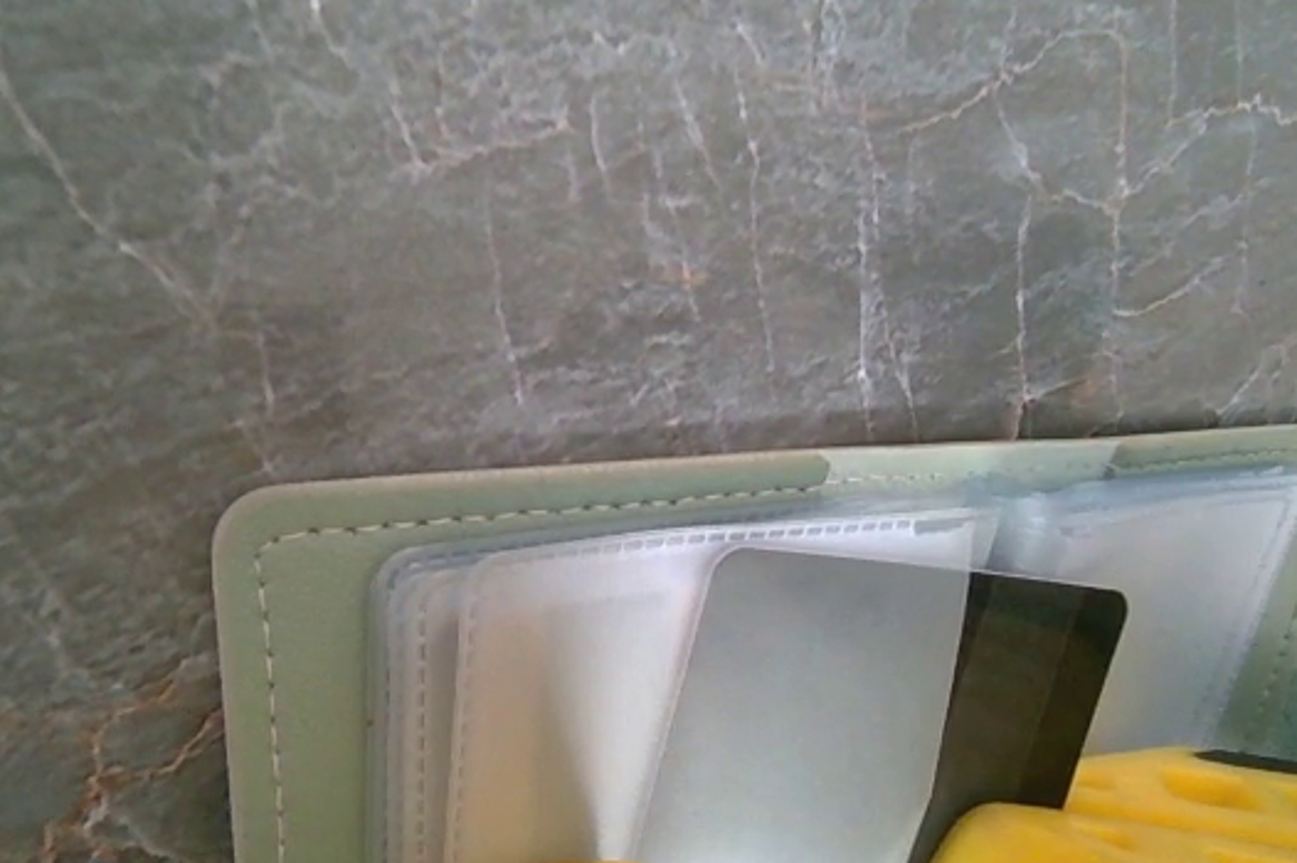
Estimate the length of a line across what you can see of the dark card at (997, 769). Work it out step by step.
True size ≈ 1.5 cm
Edge pixels: (941, 755), (1066, 786)
Apparent size = √((1066 − 941)² + (786 − 755)²) = 129 px
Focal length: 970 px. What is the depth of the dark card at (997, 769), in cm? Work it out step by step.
Distance = focal length × true size / apparent size = 970 × 1.5 / 129 = 11.3 cm
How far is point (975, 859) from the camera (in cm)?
10.9
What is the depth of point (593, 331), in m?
0.082
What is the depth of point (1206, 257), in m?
0.115
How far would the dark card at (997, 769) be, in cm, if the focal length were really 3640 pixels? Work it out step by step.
Distance = focal length × true size / apparent size = 3640 × 1.5 / 129 = 42.3 cm
